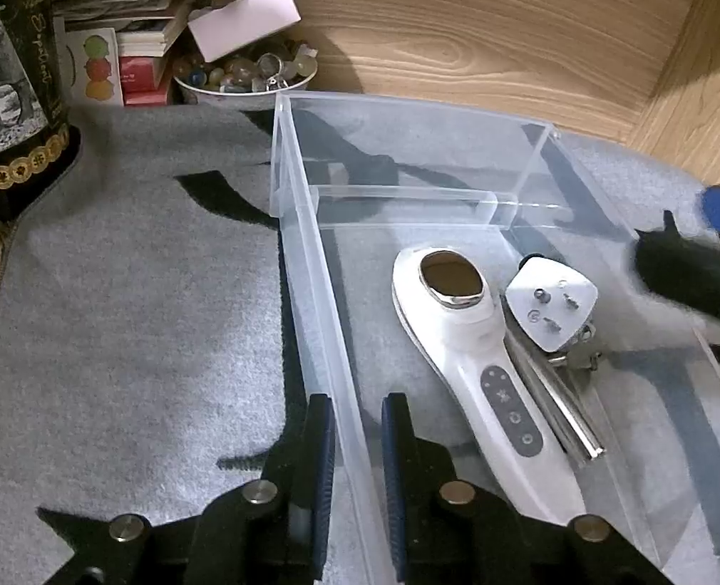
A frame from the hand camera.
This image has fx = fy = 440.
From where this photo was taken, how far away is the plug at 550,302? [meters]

about 0.183 meters

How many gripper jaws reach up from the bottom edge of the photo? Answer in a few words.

Two jaws

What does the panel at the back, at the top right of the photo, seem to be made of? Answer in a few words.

Light brown wood

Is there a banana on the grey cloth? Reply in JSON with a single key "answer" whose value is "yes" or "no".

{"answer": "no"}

